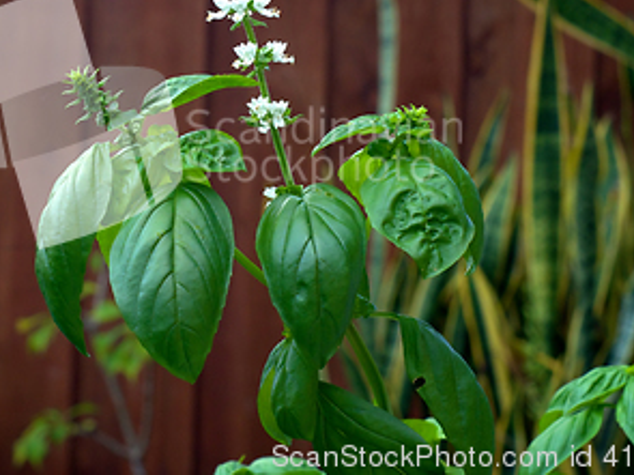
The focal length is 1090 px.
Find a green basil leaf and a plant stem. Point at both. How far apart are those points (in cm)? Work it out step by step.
Green basil leaf: at (175, 276), depth ≈ 40.5 cm
Plant stem: at (261, 74), depth ≈ 43.3 cm
Difference across the image ≈ 8.3 cm
Depth difference = 43.3 - 40.5 = 2.8 cm
Distance = sqrt(difference across the image^2 + depth difference^2) = sqrt(8.3^2 + 2.8^2) = 8.8 cm
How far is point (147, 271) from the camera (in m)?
0.407
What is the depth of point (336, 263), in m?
0.404
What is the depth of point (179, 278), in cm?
40.5
